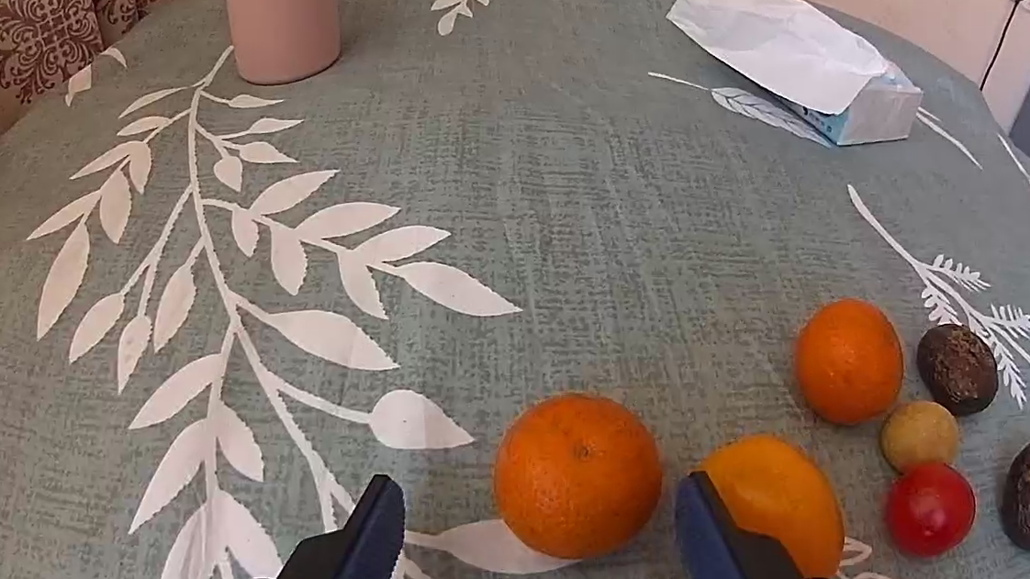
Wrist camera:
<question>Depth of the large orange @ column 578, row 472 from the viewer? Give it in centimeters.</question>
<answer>11.6 centimeters.</answer>
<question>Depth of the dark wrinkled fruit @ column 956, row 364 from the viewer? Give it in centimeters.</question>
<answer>16.6 centimeters.</answer>
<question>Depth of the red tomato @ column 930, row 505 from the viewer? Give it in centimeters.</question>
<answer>12.8 centimeters.</answer>
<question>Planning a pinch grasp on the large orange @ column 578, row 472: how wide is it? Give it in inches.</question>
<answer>My estimate is 1.5 inches.</answer>
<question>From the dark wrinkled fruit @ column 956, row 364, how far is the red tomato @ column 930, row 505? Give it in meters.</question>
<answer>Roughly 0.067 meters.</answer>
